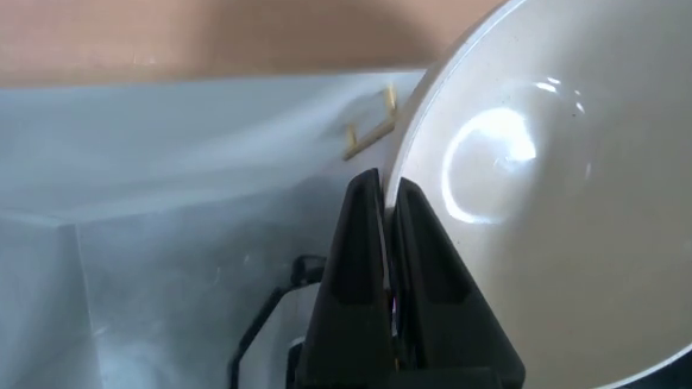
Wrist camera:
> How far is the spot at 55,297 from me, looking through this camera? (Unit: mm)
637
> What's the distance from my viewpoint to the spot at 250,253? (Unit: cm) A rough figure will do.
90
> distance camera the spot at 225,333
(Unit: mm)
864
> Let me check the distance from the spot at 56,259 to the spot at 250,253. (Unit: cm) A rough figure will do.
36
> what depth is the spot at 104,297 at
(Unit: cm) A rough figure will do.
79
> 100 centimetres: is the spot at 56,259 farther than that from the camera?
No
